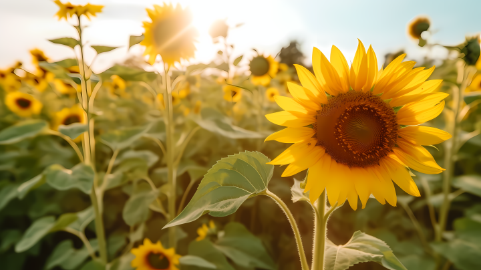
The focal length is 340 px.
From this vantage point, how far off is the green leaf located at (228, 186)? Answer: 323 millimeters
What's the actual width across the yellow petal located at (423, 135)? Answer: 19 millimeters
is the sunflower located at (359, 126) over 400 millimeters wide Answer: No
